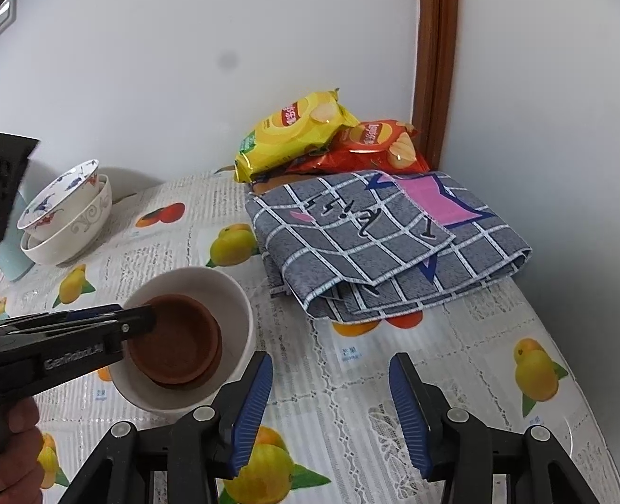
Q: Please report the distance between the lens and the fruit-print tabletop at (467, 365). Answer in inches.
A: About 8.0 inches.
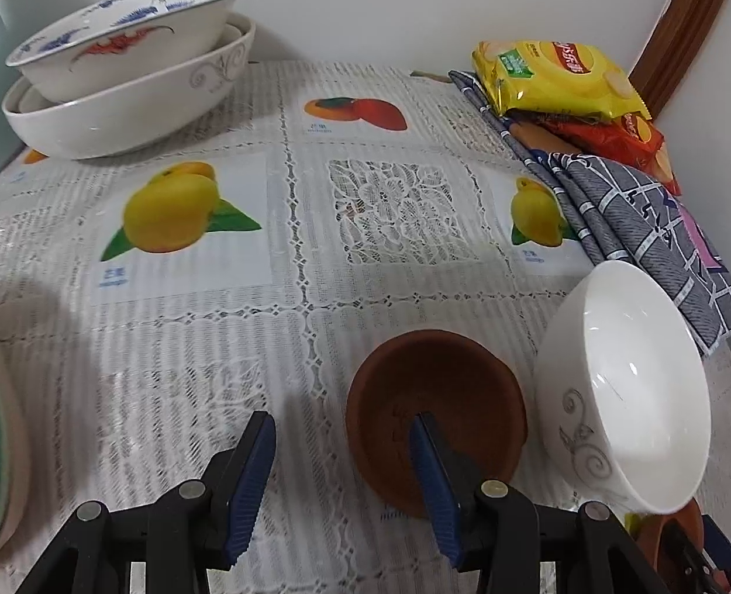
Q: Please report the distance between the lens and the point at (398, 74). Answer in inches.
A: About 13.2 inches.
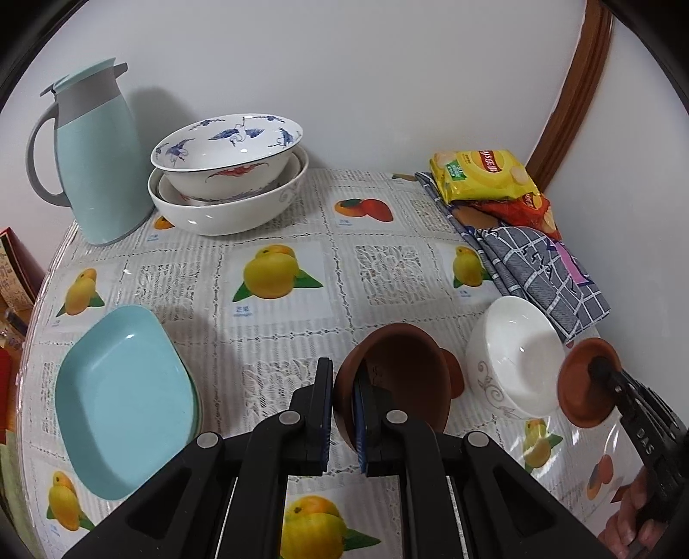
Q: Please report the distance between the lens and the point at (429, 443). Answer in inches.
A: About 2.5 inches.
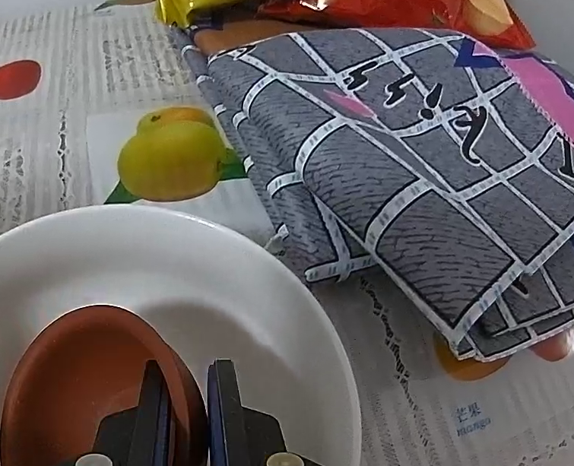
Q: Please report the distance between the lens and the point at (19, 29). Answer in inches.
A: About 12.7 inches.
